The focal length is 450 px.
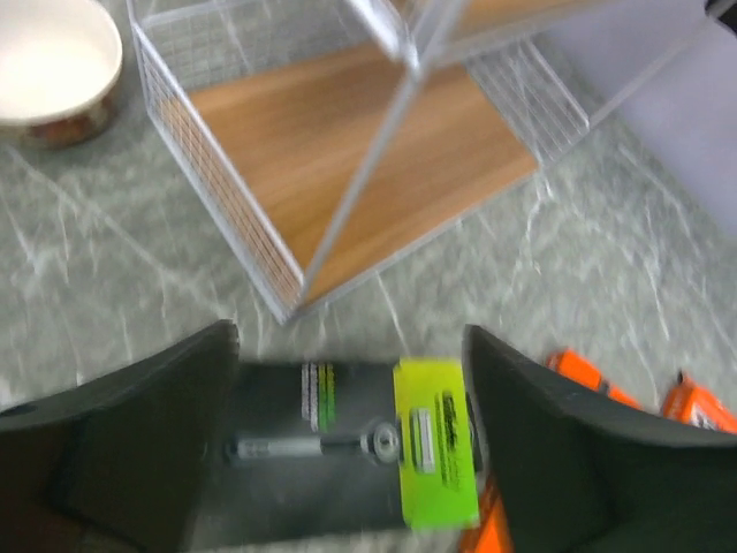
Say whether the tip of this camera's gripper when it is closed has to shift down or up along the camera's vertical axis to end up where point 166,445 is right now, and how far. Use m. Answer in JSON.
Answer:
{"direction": "down", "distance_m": 0.018}

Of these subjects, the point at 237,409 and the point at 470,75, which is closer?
the point at 237,409

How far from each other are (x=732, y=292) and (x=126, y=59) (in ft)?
2.109

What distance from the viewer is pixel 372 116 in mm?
400

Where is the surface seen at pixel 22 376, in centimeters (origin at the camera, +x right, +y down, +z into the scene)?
(-20.3, 5.7, 26.3)

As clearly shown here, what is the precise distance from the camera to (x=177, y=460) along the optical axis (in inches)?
4.01

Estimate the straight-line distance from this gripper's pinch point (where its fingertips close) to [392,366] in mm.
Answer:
138

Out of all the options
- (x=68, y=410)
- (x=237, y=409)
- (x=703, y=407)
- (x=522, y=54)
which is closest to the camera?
(x=68, y=410)

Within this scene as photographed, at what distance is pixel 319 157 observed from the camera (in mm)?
367

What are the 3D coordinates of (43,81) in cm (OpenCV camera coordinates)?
(-22.2, -13.6, 30.6)

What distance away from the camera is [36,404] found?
0.080m

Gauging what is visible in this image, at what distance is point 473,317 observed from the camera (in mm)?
376

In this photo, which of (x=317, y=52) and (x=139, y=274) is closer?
(x=139, y=274)

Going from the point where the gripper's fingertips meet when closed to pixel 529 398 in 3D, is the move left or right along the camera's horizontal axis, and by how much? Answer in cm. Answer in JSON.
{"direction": "right", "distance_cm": 3.7}

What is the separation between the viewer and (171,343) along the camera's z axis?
0.295m

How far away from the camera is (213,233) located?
330 millimetres

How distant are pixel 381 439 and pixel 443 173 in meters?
0.241

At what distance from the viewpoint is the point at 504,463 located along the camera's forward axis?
0.332 ft

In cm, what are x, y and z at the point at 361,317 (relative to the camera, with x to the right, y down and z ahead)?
(-0.5, 2.9, 34.4)

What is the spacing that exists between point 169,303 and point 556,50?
0.530 meters

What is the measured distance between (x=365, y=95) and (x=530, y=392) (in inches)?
14.57

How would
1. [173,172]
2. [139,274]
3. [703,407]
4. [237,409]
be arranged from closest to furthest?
[237,409], [139,274], [173,172], [703,407]

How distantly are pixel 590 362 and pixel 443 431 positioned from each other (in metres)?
0.195

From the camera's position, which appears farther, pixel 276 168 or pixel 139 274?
pixel 276 168

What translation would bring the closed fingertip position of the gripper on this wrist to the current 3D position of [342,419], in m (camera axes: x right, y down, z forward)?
(-0.008, 0.063, 0.111)

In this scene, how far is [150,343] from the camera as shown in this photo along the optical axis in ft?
0.954

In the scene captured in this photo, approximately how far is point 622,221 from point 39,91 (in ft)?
1.732
